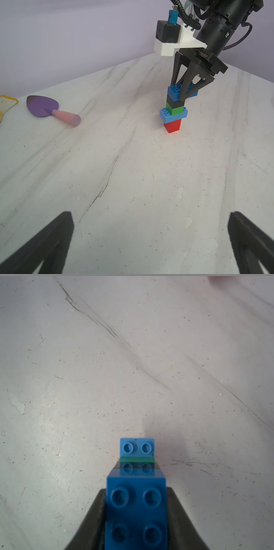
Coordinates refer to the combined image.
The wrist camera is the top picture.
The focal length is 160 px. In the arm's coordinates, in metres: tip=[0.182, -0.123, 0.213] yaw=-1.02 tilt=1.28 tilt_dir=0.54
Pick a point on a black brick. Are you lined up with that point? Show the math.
Black brick: at (173, 103)
Where the gripper would land if lowered vertically: (151, 272)
Error right in the picture ≈ 0.047 m
Error up in the picture ≈ 0.267 m
Picture right, in the arm's axes = (cos(yaw), sin(yaw)) = (cos(-1.02), sin(-1.02)) = (0.523, -0.852)
Picture up, in the arm's axes = (-sin(yaw), cos(yaw)) = (0.852, 0.523)
Move = error right × picture right + error up × picture up = 0.047 × (0.523, -0.852) + 0.267 × (0.852, 0.523) = (0.252, 0.100) m
Target = tip + move = (0.182, -0.123) + (0.252, 0.100) = (0.434, -0.023) m
Length of the move = √(0.252² + 0.100²) = 0.271 m
Lined up (within 0.02 m)? 0.271 ≥ 0.02, so no
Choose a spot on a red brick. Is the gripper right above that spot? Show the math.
Red brick: at (173, 126)
Where the gripper would land if lowered vertically: (151, 272)
Error right in the picture ≈ 0.055 m
Error up in the picture ≈ 0.275 m
Picture right, in the arm's axes = (cos(yaw), sin(yaw)) = (cos(-1.02), sin(-1.02)) = (0.523, -0.852)
Picture up, in the arm's axes = (-sin(yaw), cos(yaw)) = (0.852, 0.523)
Move = error right × picture right + error up × picture up = 0.055 × (0.523, -0.852) + 0.275 × (0.852, 0.523) = (0.263, 0.097) m
Target = tip + move = (0.182, -0.123) + (0.263, 0.097) = (0.445, -0.026) m
Length of the move = √(0.263² + 0.097²) = 0.280 m
Lined up (within 0.02 m)? 0.280 ≥ 0.02, so no
